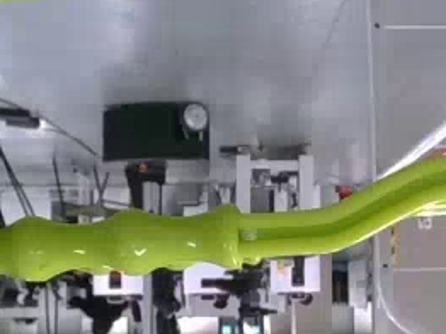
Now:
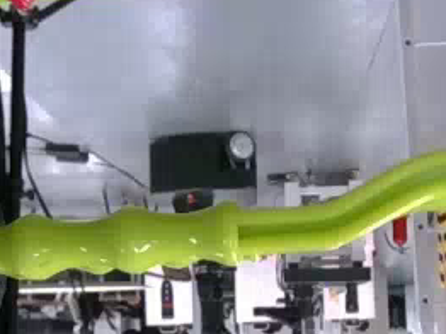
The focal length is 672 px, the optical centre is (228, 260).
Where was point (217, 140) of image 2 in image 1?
[170, 110]
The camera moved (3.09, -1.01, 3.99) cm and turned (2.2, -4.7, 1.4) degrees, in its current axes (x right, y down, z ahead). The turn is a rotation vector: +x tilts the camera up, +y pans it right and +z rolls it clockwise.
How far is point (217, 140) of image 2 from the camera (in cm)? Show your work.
In image 1: (170, 110)
Lens distortion: small
Corrected for the turn = (170, 110) rotated by (-2.2, 4.7, -1.4) degrees = (222, 138)
Shift in x = 222 - 217 = 5 px, too small to triangulate
Depth ~ 336.1 cm
